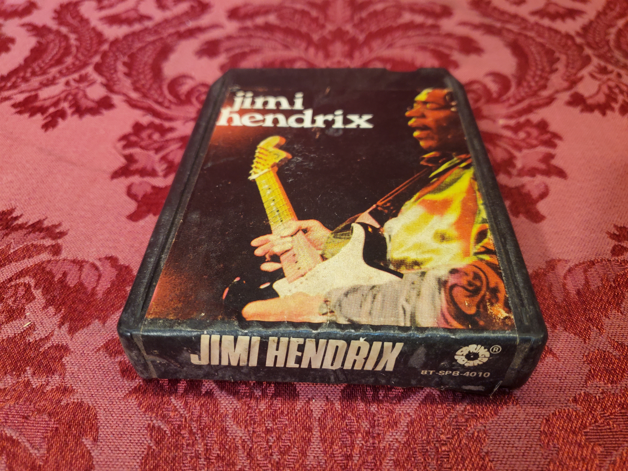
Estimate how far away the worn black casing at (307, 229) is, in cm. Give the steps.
Edges: (118, 327), (547, 330)
Real size ≈ 15.1 cm
Size in pixels = √((547 − 118)² + (330 − 327)²) = 429 px
Focal length ≈ 470 px
Depth = focal length × real size / size in pixels = 470 × 15.1 / 429 = 16.5 cm
